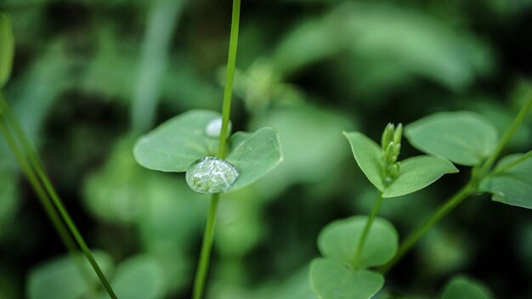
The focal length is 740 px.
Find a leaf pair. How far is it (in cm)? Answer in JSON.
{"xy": [200, 145], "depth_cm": 12.0}
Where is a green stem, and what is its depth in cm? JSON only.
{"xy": [430, 223], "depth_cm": 11.8}
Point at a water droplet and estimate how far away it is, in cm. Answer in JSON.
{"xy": [212, 176], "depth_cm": 10.5}
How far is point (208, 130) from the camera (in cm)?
12.1
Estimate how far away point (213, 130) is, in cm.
12.0
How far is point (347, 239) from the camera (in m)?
0.130
